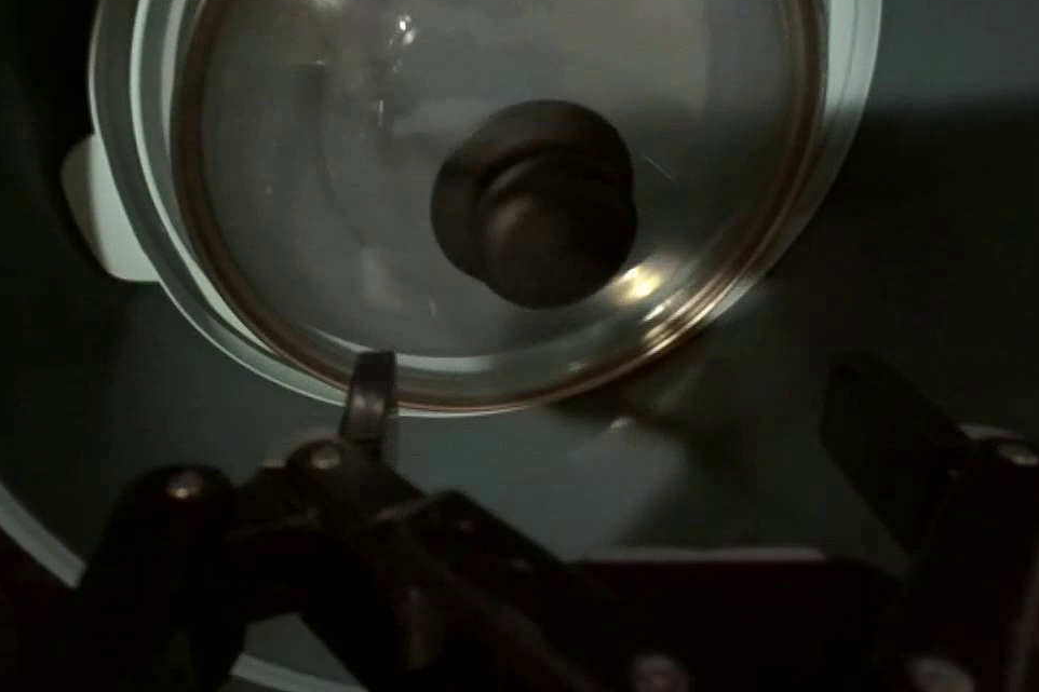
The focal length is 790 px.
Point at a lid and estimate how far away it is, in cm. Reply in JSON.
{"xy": [518, 250], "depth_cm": 18.8}
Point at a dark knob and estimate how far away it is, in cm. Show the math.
Pixel: (533, 209)
Opposite edges: (522, 103), (543, 306)
Span in the image = √((543 − 522)² + (306 − 103)²) = 204 px
Physical span ≈ 5.2 cm
Distance from the camera = focal length × physical span ÷ span in the image = 790 × 5.2 ÷ 204 = 20.1 cm
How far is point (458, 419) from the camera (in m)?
0.293
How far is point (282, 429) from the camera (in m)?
0.270
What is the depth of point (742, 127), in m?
0.241
